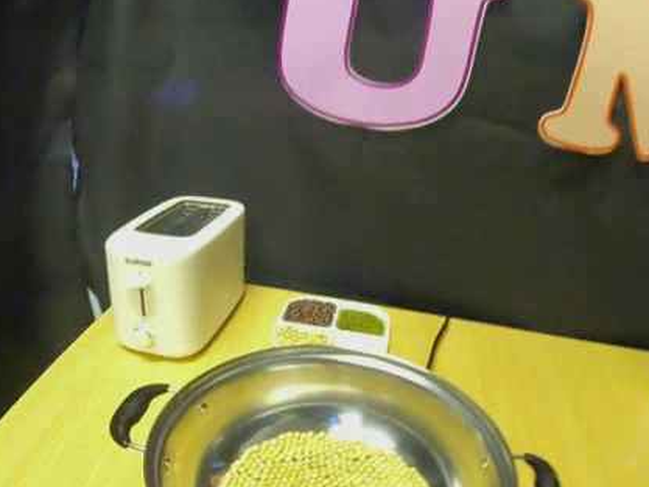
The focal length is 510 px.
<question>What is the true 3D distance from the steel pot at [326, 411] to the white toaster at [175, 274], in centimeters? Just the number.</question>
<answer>24.9</answer>
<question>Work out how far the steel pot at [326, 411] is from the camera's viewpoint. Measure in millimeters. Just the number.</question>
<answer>401</answer>
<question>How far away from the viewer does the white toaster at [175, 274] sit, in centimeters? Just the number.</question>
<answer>53.6</answer>
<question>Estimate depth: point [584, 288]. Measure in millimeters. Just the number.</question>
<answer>670</answer>
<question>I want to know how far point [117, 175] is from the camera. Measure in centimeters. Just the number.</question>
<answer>73.9</answer>
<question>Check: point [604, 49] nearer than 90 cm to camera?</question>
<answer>yes</answer>
